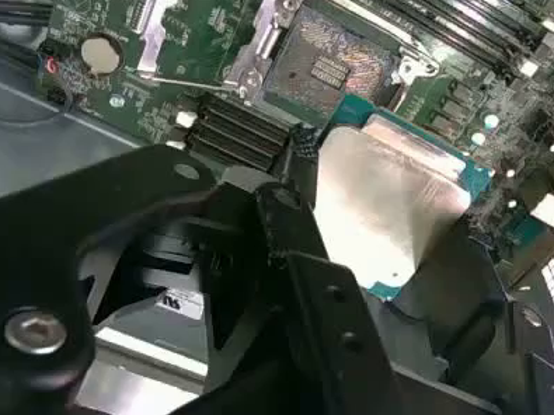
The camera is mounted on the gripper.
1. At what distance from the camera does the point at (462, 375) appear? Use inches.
4.2 in
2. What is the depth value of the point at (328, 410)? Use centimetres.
6.5 cm
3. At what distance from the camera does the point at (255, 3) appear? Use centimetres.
29.3 cm
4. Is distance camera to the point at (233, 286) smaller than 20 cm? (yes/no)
yes
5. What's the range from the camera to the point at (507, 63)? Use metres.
0.286 m
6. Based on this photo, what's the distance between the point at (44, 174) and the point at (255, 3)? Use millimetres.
137 mm
